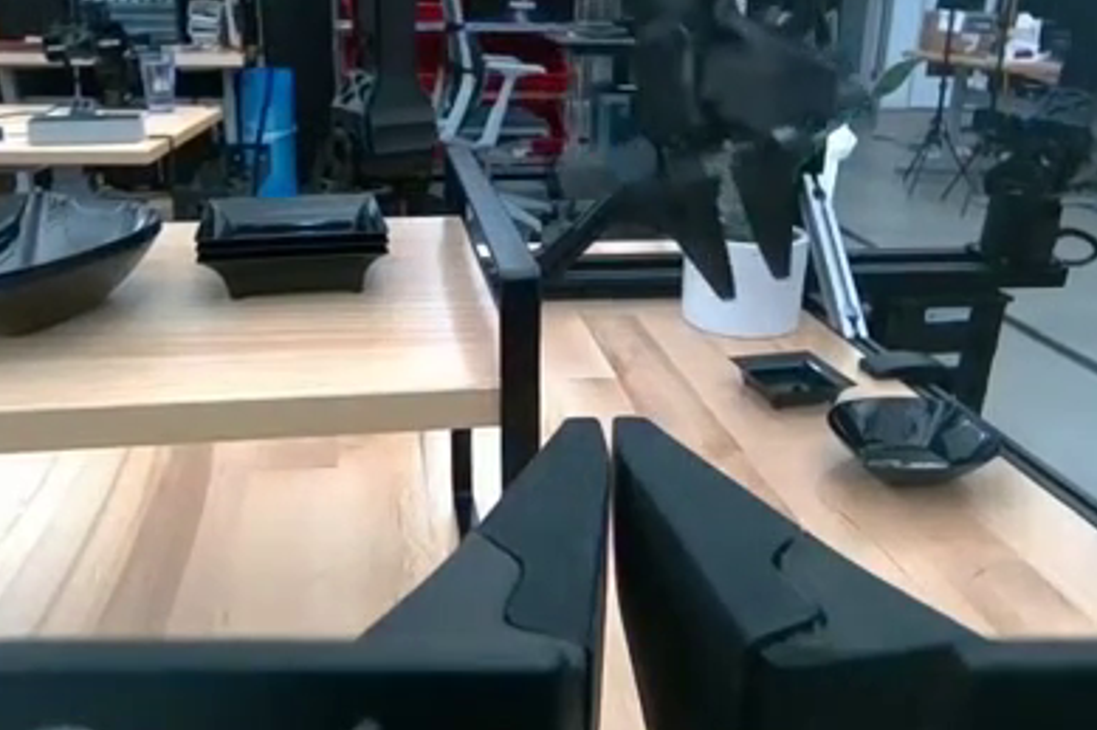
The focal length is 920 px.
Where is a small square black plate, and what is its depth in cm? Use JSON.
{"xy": [788, 379], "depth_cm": 60.4}
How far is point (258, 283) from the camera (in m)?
0.308
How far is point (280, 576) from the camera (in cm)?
42.0
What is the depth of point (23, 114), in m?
2.065
